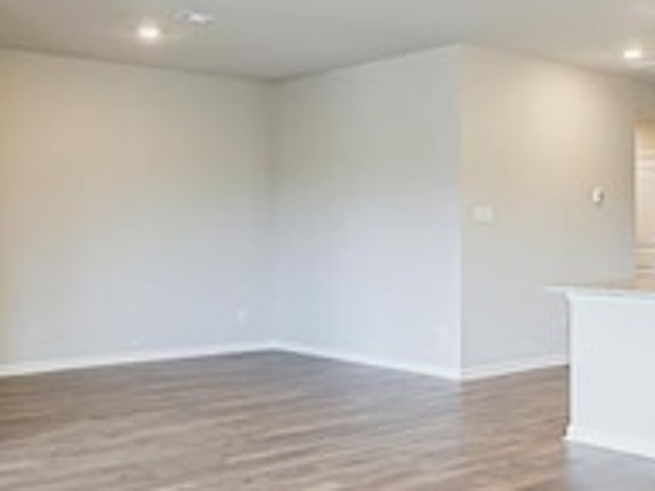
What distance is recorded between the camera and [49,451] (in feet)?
16.7

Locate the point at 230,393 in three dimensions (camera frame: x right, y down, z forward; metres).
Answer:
(-0.70, 1.06, 6.84)

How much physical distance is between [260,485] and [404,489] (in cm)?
66

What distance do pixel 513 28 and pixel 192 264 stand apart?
369cm

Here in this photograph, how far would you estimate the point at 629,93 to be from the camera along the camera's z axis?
355 inches

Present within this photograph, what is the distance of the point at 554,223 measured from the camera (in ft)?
27.2

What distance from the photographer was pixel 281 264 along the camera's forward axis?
9343mm

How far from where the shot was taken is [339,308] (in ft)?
28.5

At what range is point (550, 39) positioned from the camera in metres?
7.31

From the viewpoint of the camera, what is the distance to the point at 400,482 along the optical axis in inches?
176

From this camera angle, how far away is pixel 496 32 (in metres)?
7.10

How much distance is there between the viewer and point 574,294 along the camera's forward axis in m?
5.30

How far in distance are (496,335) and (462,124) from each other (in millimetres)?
1746

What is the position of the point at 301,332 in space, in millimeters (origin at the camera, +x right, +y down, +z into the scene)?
(-249, 832, 9127)

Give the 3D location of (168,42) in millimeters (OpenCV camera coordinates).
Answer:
(-1262, -1614, 7544)
